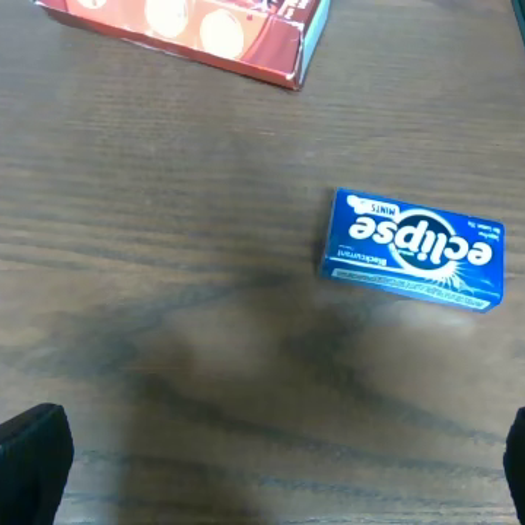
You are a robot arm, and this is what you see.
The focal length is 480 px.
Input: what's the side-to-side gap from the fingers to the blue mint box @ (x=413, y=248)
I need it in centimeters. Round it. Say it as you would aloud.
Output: right by five centimetres
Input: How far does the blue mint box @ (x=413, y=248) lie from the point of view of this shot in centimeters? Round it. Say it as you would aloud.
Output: twenty centimetres
